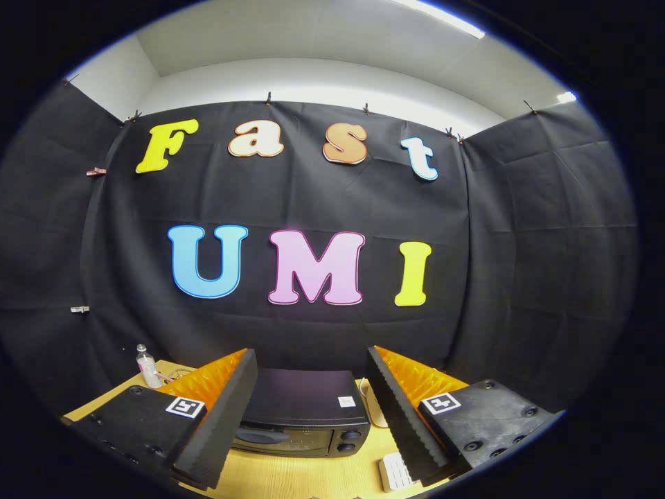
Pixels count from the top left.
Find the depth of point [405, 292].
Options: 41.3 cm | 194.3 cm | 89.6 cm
89.6 cm
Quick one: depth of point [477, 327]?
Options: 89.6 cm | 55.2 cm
89.6 cm
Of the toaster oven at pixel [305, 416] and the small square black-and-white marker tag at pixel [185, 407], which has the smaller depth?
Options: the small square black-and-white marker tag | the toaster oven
the small square black-and-white marker tag
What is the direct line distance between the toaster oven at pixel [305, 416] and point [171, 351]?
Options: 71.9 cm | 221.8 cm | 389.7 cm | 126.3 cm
71.9 cm
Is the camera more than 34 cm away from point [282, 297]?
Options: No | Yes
Yes
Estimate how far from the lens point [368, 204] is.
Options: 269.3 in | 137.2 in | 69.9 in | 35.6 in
35.6 in
